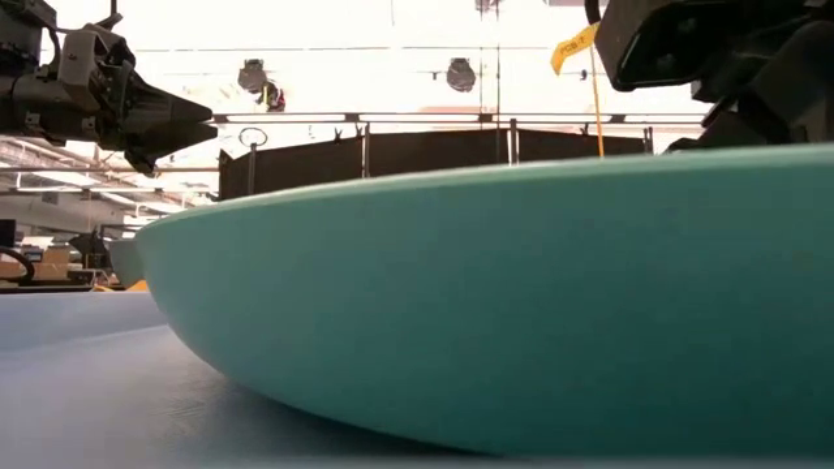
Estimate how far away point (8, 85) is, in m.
0.37
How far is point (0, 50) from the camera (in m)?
0.38
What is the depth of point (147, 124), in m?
0.39
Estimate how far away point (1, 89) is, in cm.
36.7
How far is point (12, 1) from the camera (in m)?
0.38
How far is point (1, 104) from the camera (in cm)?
36.7
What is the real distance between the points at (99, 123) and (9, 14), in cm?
11.6
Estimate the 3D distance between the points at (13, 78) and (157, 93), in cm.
11.5
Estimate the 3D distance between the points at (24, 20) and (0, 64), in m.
0.05
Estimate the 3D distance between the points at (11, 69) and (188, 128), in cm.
15.5
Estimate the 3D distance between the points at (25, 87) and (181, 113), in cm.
12.5
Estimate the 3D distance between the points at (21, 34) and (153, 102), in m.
0.13
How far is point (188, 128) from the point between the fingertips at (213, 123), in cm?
3.4
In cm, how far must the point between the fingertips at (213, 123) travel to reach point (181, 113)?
3.7
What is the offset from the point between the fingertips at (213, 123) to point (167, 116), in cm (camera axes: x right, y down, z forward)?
-2.2, 0.5, -4.3
